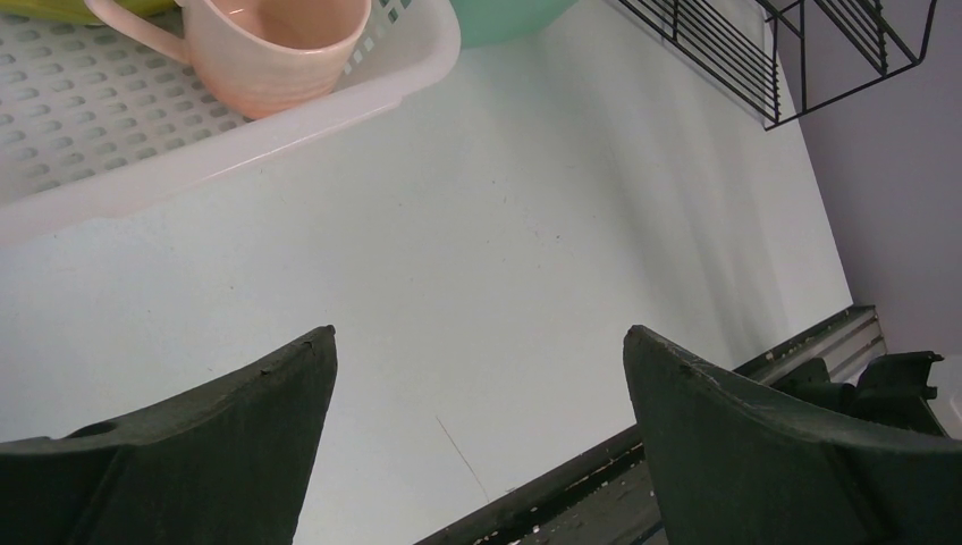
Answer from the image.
If the camera swivels sideways, in which direction, left or right, is the basket at (118, 133) lost before it is ever centred?
Right.
Is there more horizontal room between the basket at (118, 133) and the left edge of the photo than between it and the right edge?
No.
